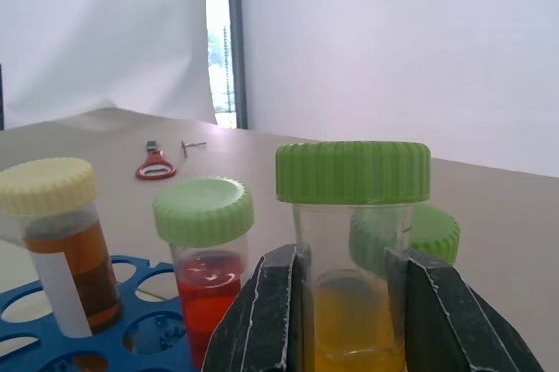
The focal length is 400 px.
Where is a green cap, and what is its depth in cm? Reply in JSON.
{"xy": [203, 212], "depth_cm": 12.8}
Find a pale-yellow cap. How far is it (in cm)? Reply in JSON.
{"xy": [45, 187], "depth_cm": 13.9}
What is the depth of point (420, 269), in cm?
8.3
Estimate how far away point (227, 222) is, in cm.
13.3
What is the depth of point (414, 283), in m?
0.09
